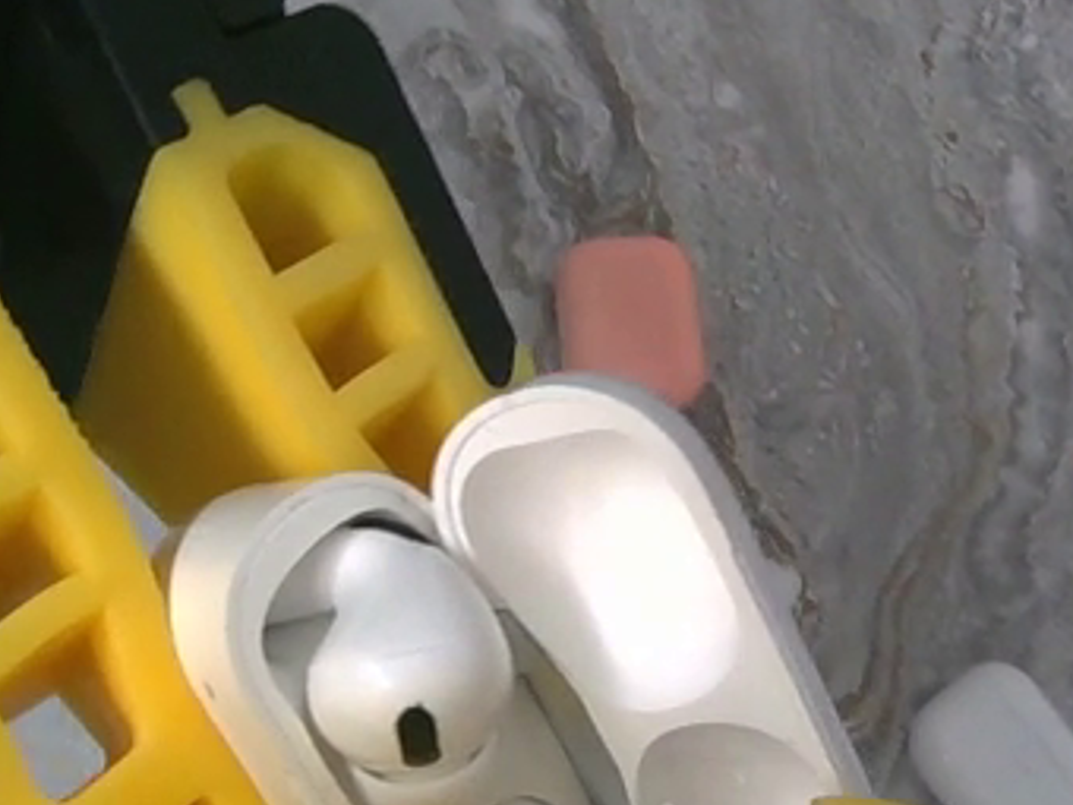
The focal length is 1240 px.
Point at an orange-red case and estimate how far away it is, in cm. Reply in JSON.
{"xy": [632, 317], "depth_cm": 38.3}
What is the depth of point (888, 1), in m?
0.47
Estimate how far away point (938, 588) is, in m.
0.39
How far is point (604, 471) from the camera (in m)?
0.10
